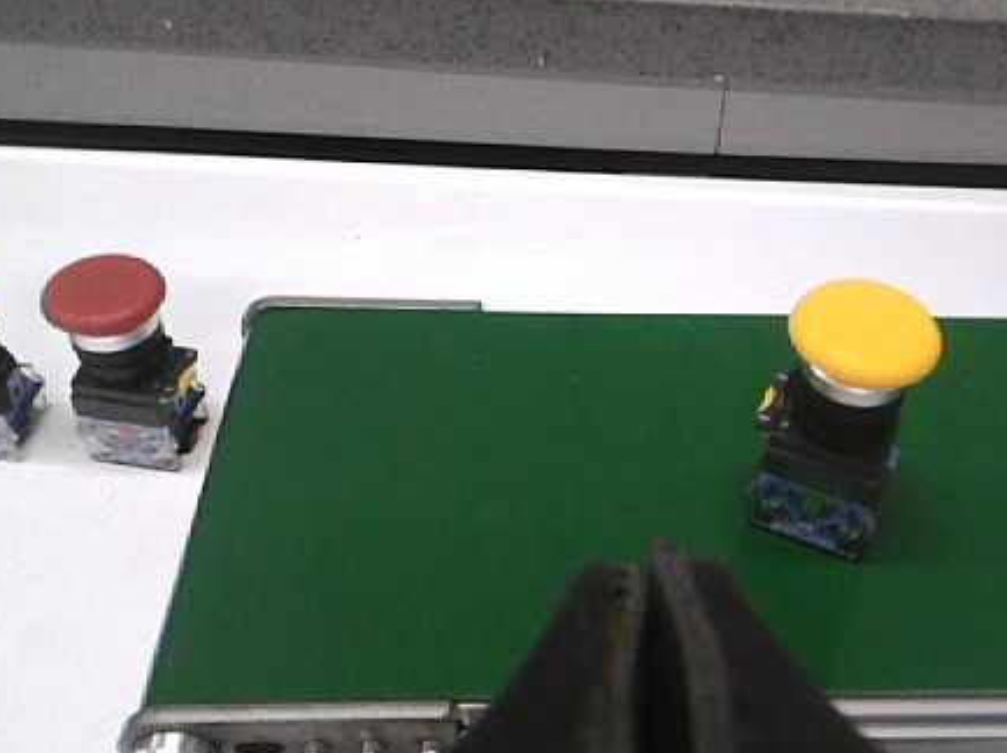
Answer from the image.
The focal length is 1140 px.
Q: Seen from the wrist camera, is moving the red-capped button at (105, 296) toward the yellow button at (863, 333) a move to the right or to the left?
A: right
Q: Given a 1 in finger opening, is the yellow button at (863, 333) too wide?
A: yes
